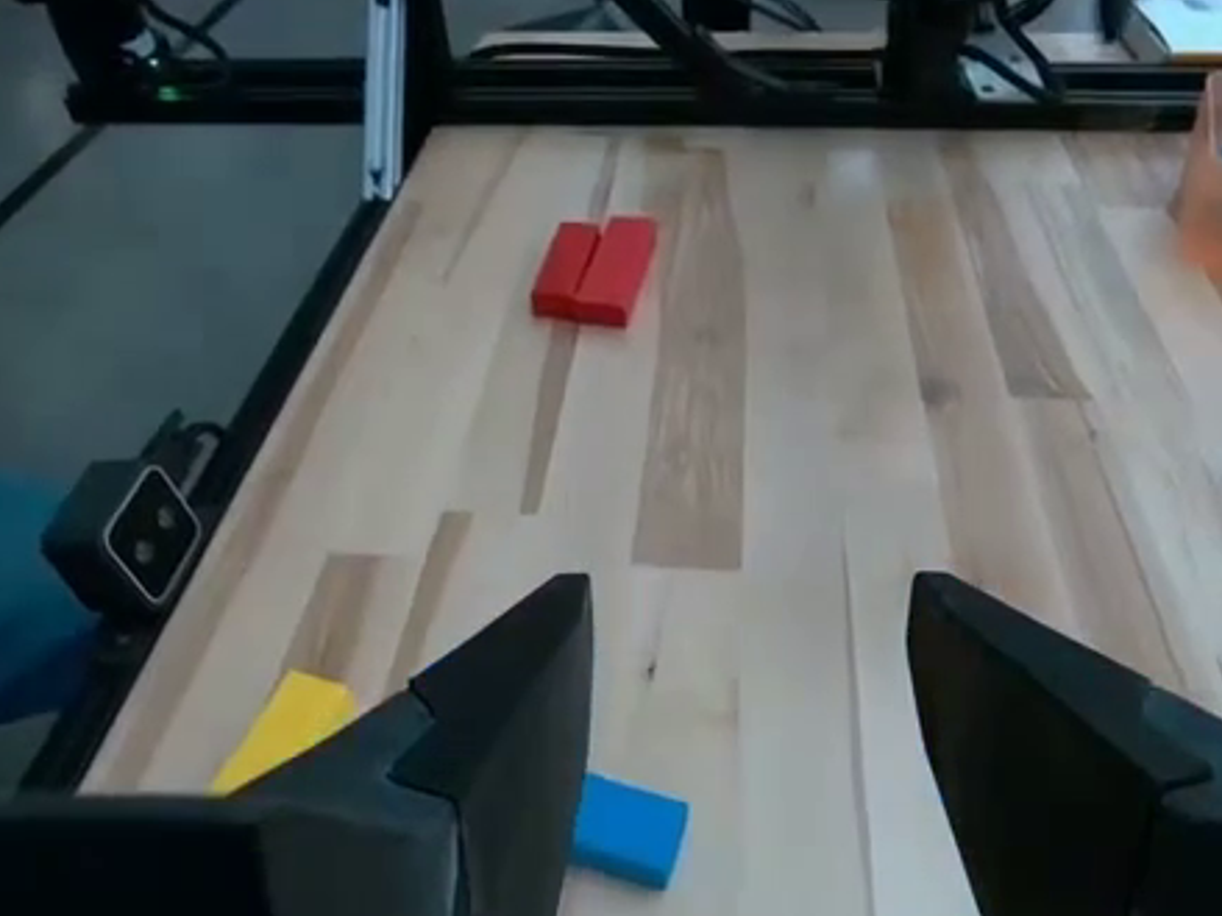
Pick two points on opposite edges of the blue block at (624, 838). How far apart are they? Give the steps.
Actual size: about 2.7 cm
Edges: (614, 874), (640, 789)
Apparent size = sqrt((640 - 614)^2 + (874 - 789)^2) = 89 px
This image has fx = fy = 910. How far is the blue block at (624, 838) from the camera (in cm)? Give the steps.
Depth = focal length * actual size / apparent size = 910 * 2.7 / 89 = 27.6 cm
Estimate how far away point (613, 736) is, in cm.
32.5
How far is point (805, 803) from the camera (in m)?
0.306
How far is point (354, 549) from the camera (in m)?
0.388
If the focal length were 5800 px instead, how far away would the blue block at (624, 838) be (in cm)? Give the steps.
Depth = focal length * actual size / apparent size = 5800 * 2.7 / 89 = 176.0 cm
